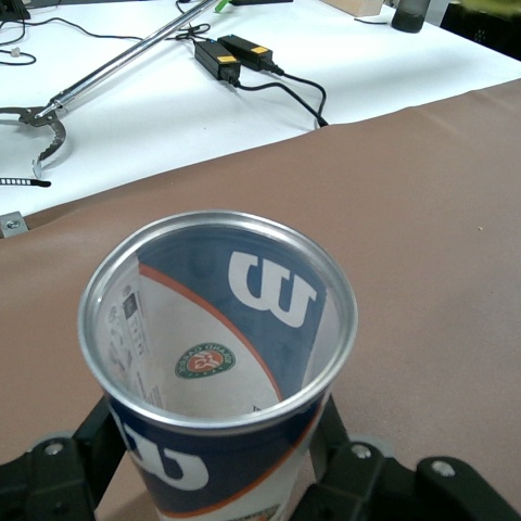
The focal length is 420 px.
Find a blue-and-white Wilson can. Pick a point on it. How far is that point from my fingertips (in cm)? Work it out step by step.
Where the fingertips would meet: at (219, 424), depth ≈ 16.4 cm
Blue-and-white Wilson can: at (218, 317), depth ≈ 16.3 cm
Forward = object depth − fingertip depth = 16.3 − 16.4 = -0.1 cm
Right of the fingertips ≈ 0.0 cm
Down from the fingertips ≈ -4.2 cm
Straight-line distance = √(forward² + right² + down²) = √((-0.1)² + 0.0² + (-4.2)²) = 4.2 cm
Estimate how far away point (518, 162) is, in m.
0.631
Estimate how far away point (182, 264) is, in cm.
14.6
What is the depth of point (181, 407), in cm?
18.3
